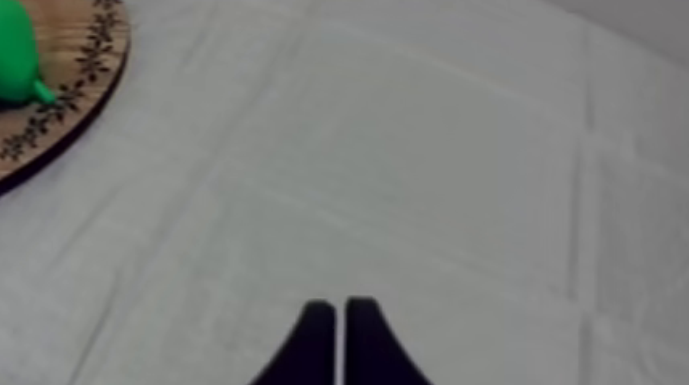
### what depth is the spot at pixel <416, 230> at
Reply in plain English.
Measured from the camera, the spot at pixel <416, 230> is 0.350 m away.

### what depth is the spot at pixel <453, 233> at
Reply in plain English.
Measured from the camera, the spot at pixel <453, 233> is 0.354 m away.

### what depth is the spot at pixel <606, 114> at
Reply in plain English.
Measured from the camera, the spot at pixel <606, 114> is 0.480 m away.

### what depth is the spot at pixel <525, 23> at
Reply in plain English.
Measured from the camera, the spot at pixel <525, 23> is 0.544 m away.

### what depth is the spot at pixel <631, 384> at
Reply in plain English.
Measured from the camera, the spot at pixel <631, 384> is 0.308 m away.

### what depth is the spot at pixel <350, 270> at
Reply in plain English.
Measured from the camera, the spot at pixel <350, 270> is 0.322 m away.

